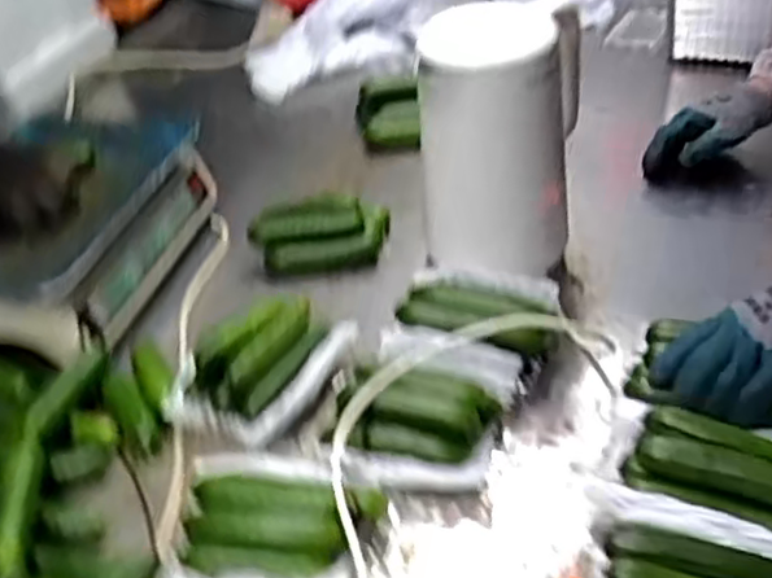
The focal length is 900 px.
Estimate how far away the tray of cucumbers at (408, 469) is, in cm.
76.4
